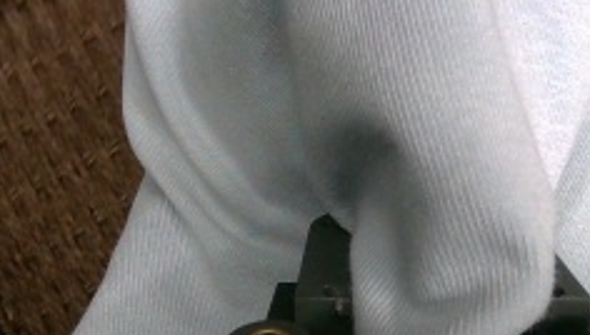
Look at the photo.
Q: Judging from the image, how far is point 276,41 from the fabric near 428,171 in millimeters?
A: They're about 40 millimeters apart.
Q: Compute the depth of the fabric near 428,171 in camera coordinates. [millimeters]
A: 73 millimeters.
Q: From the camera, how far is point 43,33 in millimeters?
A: The depth is 270 millimeters.
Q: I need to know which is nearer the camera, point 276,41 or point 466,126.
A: That would be point 466,126.
